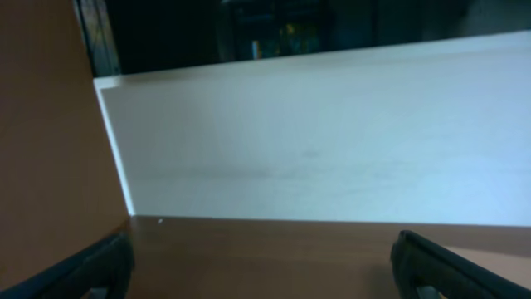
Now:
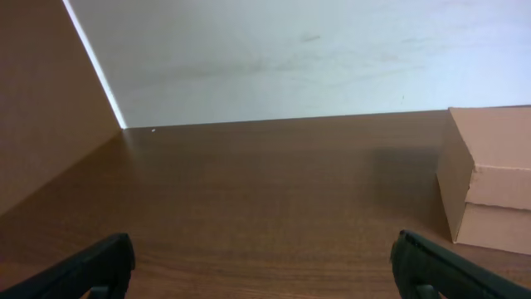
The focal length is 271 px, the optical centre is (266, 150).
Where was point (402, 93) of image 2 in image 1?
[395, 205]
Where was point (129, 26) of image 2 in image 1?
[152, 129]
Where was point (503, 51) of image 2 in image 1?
[481, 177]
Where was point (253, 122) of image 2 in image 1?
[256, 220]
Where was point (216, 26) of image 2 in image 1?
[229, 137]
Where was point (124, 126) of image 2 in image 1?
[133, 213]
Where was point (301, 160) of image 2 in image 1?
[301, 273]
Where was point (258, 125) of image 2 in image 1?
[260, 225]
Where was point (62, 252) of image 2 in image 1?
out of view
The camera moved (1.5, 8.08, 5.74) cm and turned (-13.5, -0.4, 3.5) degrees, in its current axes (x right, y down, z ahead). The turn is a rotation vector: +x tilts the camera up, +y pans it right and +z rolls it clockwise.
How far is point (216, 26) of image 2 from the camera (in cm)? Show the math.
Match in image 1: (229, 137)
Lens distortion: small
With the camera's turn undone = (229, 137) rotated by (13.5, 0.4, -3.5) degrees = (227, 73)
Parallax in y = 73 - 26 = 47 px
Pixels from centre = 73 - 150 = -77 px
Depth = (focal length × move down - pixels from centre × move ahead) / parallax = (271 × 8.08 - (-77) × 5.74) / 47 = (2189.68 - (-441.98)) / 47 = 2631.66 / 47 = 56.0 cm
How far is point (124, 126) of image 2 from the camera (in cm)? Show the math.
Match in image 1: (133, 213)
Lens distortion: small
With the camera's turn undone = (133, 213) rotated by (13.5, 0.4, -3.5) degrees = (141, 156)
Parallax in y = 156 - 126 = 30 px
Pixels from centre = 156 - 150 = 6 px
Depth = (focal length × move down - pixels from centre × move ahead) / parallax = (271 × 8.08 - 6 × 5.74) / 30 = (2189.68 - 34.44) / 30 = 2155.24 / 30 = 71.8 cm
